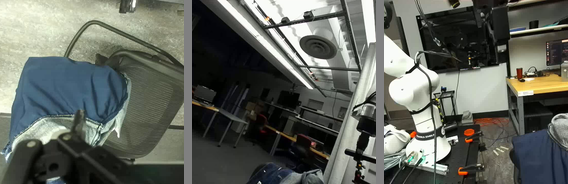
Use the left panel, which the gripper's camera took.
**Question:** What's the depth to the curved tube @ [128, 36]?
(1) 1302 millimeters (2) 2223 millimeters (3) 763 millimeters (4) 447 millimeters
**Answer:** (1)

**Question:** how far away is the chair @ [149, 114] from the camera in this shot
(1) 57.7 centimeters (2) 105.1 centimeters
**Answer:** (2)

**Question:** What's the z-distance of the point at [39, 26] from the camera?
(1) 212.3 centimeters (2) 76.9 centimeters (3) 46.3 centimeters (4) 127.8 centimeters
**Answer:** (4)

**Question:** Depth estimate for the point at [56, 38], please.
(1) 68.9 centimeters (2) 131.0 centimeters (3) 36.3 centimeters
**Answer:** (2)

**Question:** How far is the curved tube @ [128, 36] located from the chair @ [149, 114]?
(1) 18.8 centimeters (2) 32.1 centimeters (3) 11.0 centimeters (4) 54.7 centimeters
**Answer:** (4)

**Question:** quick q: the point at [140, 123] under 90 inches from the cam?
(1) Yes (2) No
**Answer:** (1)

